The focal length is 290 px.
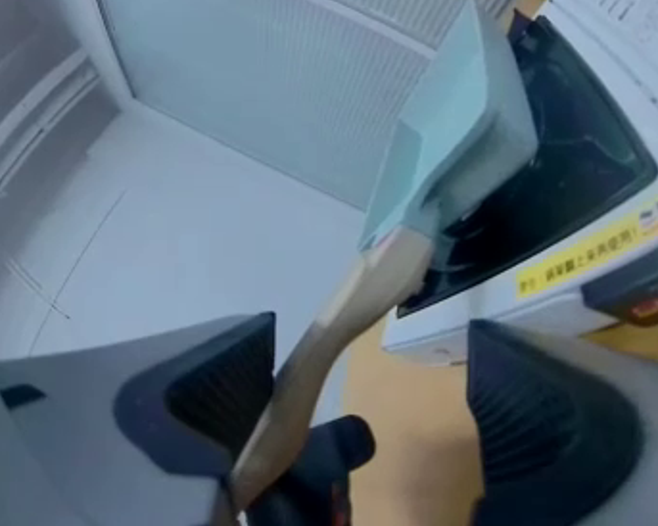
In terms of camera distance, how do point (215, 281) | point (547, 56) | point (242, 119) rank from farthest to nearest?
point (215, 281) > point (242, 119) > point (547, 56)

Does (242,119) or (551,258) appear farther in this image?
(242,119)

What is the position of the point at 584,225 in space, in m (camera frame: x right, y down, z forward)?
(0.104, -0.008, 0.094)

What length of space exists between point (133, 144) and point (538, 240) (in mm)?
2275

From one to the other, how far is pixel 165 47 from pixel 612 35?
157.4cm

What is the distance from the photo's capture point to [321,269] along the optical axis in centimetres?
168.9

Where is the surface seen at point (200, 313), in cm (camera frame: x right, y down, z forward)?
(-70.2, 30.1, 160.8)

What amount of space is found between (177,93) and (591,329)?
5.942 feet

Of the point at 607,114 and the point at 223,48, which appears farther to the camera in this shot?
the point at 223,48

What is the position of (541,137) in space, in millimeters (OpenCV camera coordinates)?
(126, -67, 132)

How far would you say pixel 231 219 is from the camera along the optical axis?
1676 millimetres

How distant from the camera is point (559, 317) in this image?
0.393 ft

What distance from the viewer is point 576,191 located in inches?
3.98

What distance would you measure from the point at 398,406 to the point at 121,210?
1.945 meters

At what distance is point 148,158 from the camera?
66.74 inches

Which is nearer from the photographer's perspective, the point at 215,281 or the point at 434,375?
the point at 434,375

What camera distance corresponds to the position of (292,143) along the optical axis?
135.6cm

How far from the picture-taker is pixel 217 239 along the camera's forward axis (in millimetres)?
1659

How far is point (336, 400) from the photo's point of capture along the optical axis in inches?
66.13

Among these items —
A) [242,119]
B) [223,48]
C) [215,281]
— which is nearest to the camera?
[223,48]

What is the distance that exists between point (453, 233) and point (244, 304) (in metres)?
1.556

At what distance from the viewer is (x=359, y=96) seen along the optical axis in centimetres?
92.1

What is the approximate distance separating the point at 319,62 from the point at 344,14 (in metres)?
0.227
